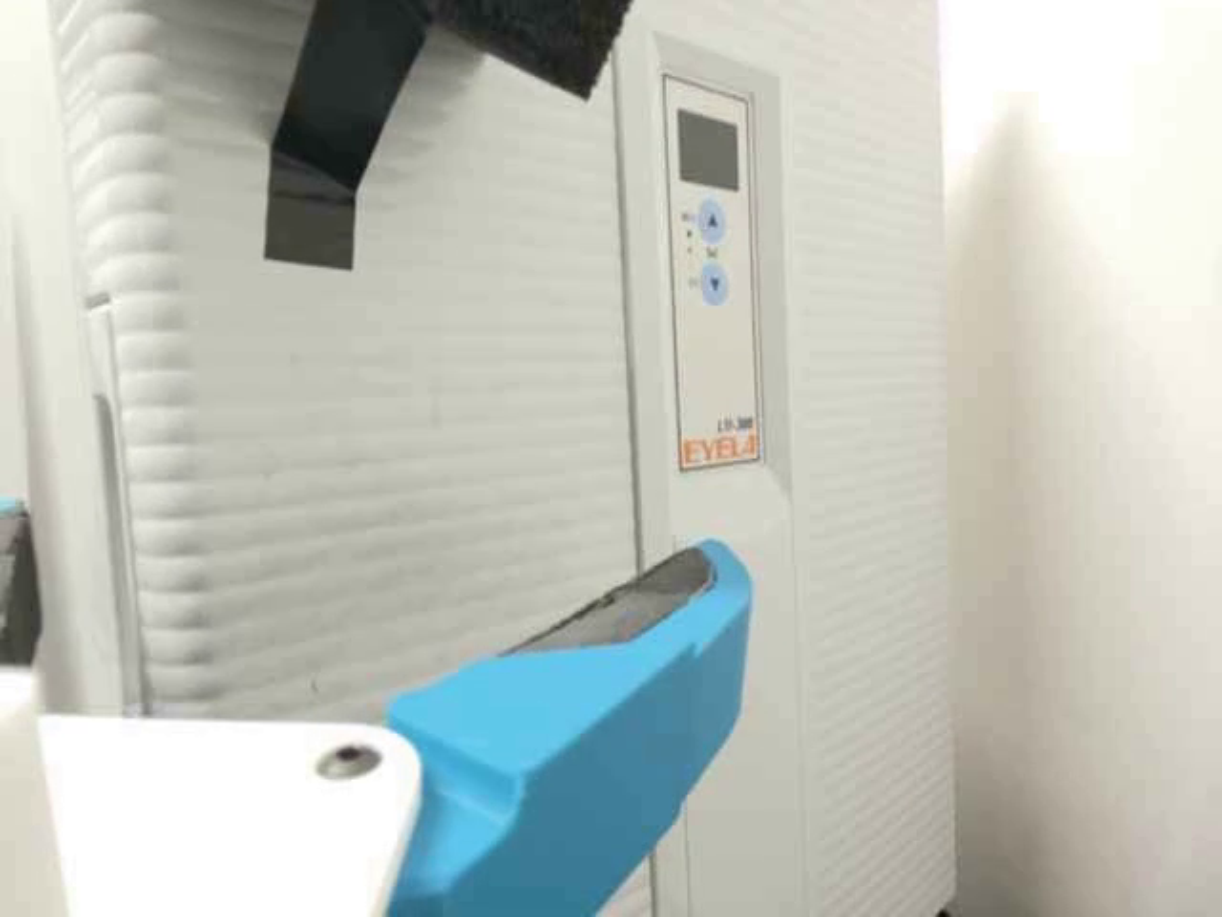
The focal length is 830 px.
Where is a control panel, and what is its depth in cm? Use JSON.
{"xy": [718, 363], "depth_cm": 23.6}
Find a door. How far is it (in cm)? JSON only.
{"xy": [422, 440], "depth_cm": 18.1}
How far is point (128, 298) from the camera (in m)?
0.15
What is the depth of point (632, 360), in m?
0.21
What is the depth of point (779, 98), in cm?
24.7
